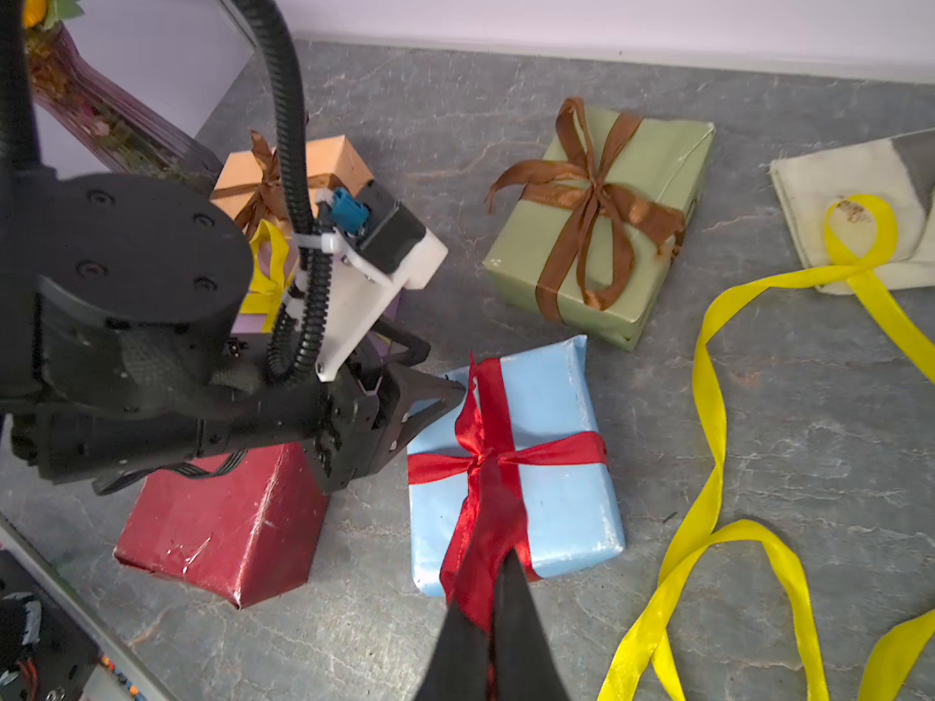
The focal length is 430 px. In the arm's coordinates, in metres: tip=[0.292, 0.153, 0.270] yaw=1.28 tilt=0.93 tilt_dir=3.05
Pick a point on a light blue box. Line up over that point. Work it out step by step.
Light blue box: at (560, 509)
Where the gripper would land: (565, 558)
Offset right in the image ≈ -0.001 m
Offset up in the image ≈ 0.025 m
Image right, in the arm's axes = (cos(yaw), sin(yaw)) = (cos(1.28), sin(1.28)) = (0.287, 0.958)
Image up, in the arm's axes = (-sin(yaw), cos(yaw)) = (-0.958, 0.287)
Move = offset right × image right + offset up × image up = -0.001 × (0.287, 0.958) + 0.025 × (-0.958, 0.287) = (-0.024, 0.006) m
Goal = tip + move = (0.292, 0.153) + (-0.024, 0.006) = (0.268, 0.159) m
Length of the move = √((-0.024)² + 0.006²) = 0.025 m
Lined up already (within 0.02 m)? 0.025 ≥ 0.02, so no
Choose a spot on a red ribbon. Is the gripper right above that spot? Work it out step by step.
Red ribbon: at (491, 449)
Where the gripper would land: (565, 558)
Offset right in the image ≈ -0.044 m
Offset up in the image ≈ 0.060 m
Image right, in the arm's axes = (cos(yaw), sin(yaw)) = (cos(1.28), sin(1.28)) = (0.287, 0.958)
Image up, in the arm's axes = (-sin(yaw), cos(yaw)) = (-0.958, 0.287)
Move = offset right × image right + offset up × image up = -0.044 × (0.287, 0.958) + 0.060 × (-0.958, 0.287) = (-0.070, -0.025) m
Goal = tip + move = (0.292, 0.153) + (-0.070, -0.025) = (0.222, 0.128) m
Length of the move = √((-0.070)² + (-0.025)²) = 0.074 m
Lined up (within 0.02 m)? 0.074 ≥ 0.02, so no
